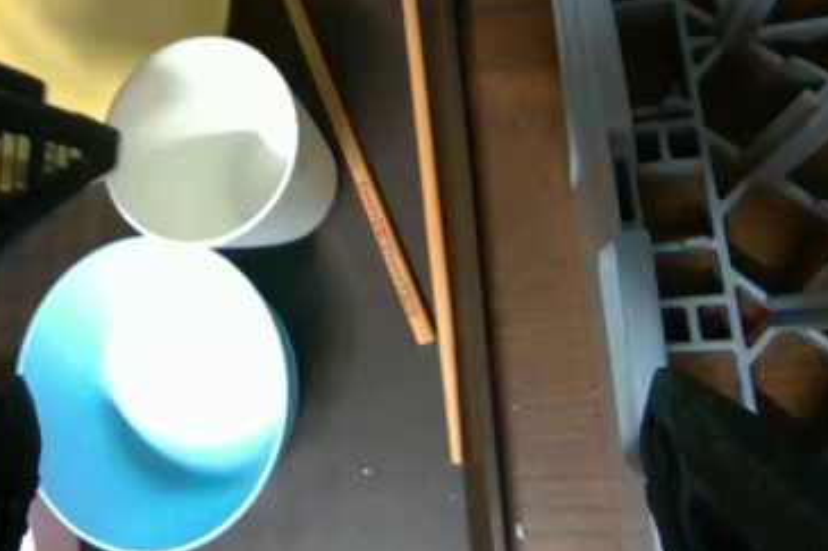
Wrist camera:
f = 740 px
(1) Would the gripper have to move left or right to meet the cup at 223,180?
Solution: left
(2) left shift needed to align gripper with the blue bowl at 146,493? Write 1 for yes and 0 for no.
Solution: 1
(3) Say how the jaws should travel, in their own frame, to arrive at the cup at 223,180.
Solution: left 1.9 inches; down 2.9 inches; forward 9.1 inches
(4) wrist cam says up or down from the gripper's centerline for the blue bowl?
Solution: down
